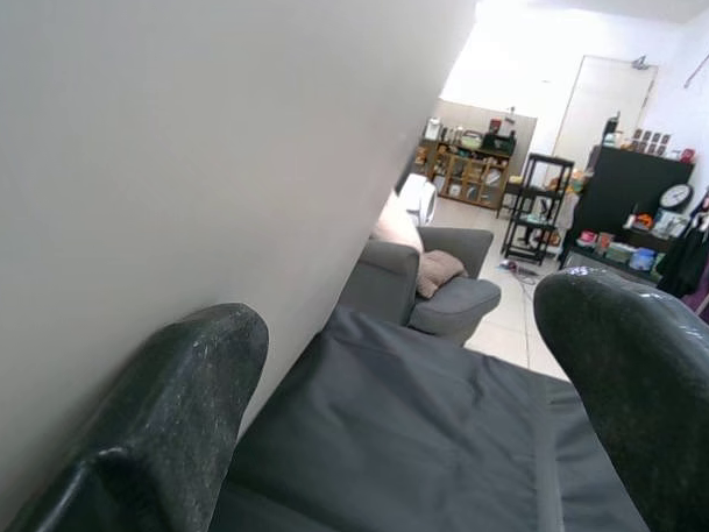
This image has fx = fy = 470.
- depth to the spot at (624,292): 7.8 centimetres
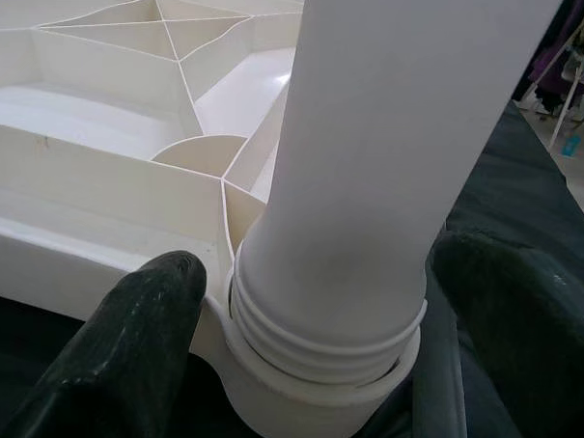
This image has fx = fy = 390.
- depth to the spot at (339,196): 7.8 centimetres
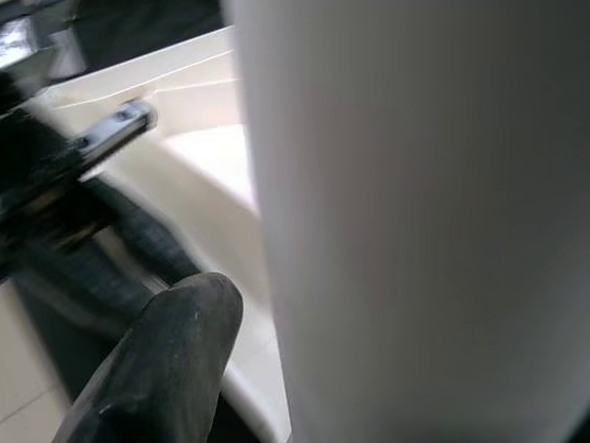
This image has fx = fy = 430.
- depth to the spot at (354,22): 9.7 centimetres
